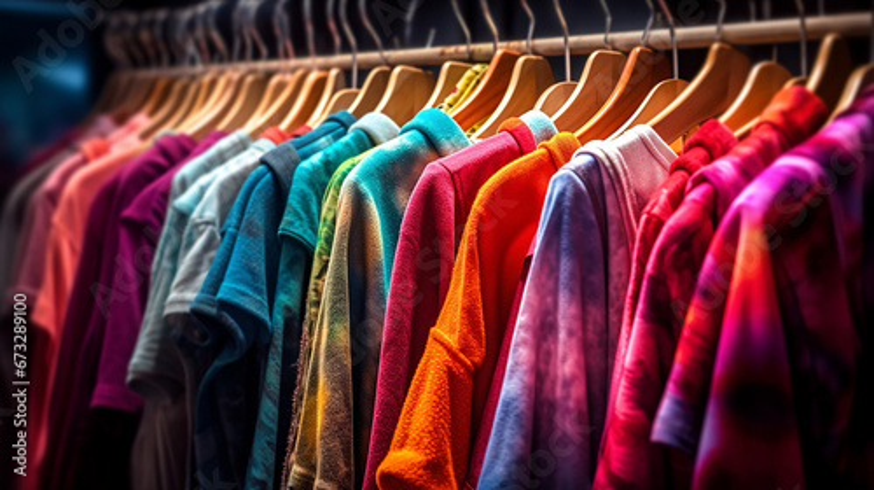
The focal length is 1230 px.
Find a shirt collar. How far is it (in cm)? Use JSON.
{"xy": [437, 132], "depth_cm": 181.8}
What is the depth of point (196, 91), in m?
2.699
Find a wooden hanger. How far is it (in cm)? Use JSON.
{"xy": [705, 93], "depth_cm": 172.5}
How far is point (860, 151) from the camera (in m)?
1.427
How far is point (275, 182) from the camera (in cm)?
192.3
